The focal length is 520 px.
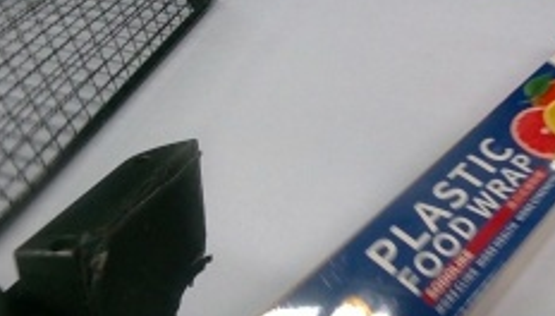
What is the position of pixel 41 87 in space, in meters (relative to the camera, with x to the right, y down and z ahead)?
(-0.150, -0.046, 0.364)

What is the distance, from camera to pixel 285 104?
1.095ft

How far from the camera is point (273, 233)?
0.886 feet

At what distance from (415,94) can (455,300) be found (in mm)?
178

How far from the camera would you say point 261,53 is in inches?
14.62

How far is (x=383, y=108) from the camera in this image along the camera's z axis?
0.322 meters

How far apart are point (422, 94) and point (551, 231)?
5.00 inches

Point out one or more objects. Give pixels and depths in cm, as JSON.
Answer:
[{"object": "box", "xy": [470, 228], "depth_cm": 19.6}]

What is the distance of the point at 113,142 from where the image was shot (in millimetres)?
325

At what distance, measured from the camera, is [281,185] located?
0.954 feet

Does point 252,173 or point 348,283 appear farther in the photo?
point 252,173

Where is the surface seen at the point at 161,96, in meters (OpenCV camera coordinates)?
(-0.072, -0.039, 0.349)

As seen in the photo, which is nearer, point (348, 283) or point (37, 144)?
point (348, 283)

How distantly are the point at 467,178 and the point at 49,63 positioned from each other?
29.7 cm

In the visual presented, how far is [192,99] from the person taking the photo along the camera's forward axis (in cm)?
34.5

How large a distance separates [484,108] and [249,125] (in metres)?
0.147

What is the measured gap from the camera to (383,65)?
350 mm

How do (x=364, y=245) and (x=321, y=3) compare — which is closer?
(x=364, y=245)
